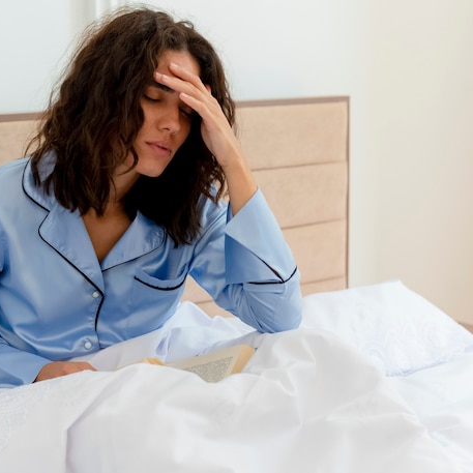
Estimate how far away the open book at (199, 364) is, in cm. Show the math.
Edges: (143, 363), (251, 346)
True size ≈ 19.4 cm
Size in the image = √((251 - 143)² + (363 - 346)²) = 109 px
Focal length ≈ 900 px
Distance = focal length × true size / size in the image = 900 × 19.4 / 109 = 160.2 cm
